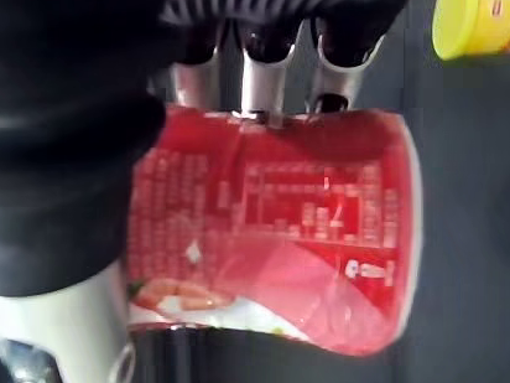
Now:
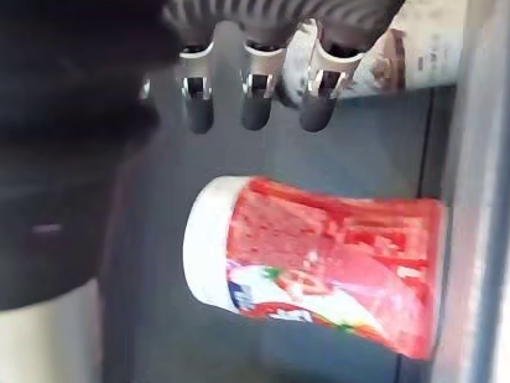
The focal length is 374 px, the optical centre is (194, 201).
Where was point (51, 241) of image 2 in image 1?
on the gripper
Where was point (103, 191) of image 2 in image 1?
on the gripper
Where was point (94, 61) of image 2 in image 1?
on the gripper
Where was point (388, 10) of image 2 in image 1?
on the gripper
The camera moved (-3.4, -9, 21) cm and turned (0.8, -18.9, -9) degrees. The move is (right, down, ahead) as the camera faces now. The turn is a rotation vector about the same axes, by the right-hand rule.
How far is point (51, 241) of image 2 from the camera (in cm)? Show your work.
Match in image 1: it moves with the camera, so can't triangulate
Estimated depth ≈ 6.2 cm
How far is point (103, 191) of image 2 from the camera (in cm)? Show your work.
Match in image 1: it moves with the camera, so can't triangulate
Estimated depth ≈ 6.4 cm
